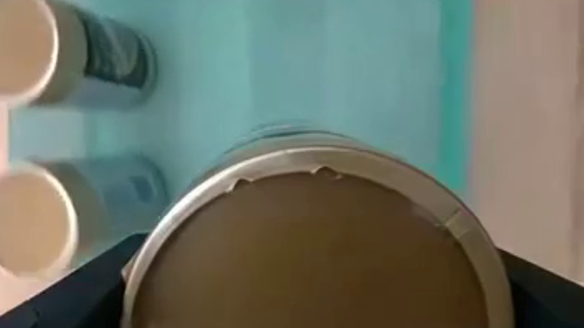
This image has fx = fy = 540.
Q1. I'm trying to tell which is farther from the camera, the spot at pixel (390,290) or the tray @ (383,22).
A1. The more distant is the tray @ (383,22).

Q2. Estimate how far from the lens the spot at pixel (438,211) is. A rough figure will do.
A2. Somewhere near 3 in.

Q3. Under 8 in from the camera, the spot at pixel (282,9)?
A3. no

Q4. Depth ordering question: the spot at pixel (574,182) in front of the spot at pixel (315,264) relative to the camera?
A4. no

Q5. Give me the range from the camera to the spot at pixel (520,172). A rough figure will do.
A5. I'd say 12 in.

Q6. Give me the range from the camera to the spot at pixel (38,2). A rough figure will do.
A6. Around 9 in.

